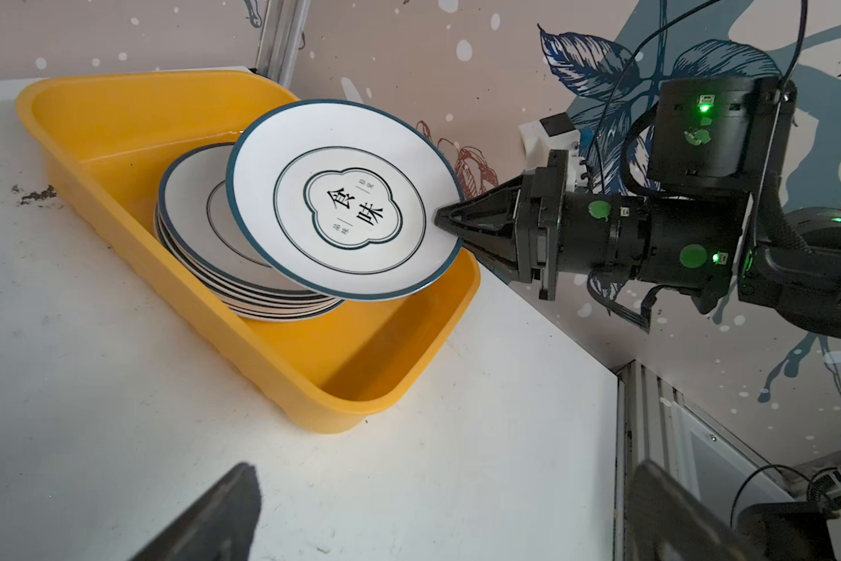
Q: In a horizontally flipped print of this photo, which half, right or left, should you tell a friend to check for the part of the bin at (276, 366)?
A: Right.
Q: Gust hitting the bin at (276, 366) on its outward-facing side: would it move right or left in the photo?
A: Right.
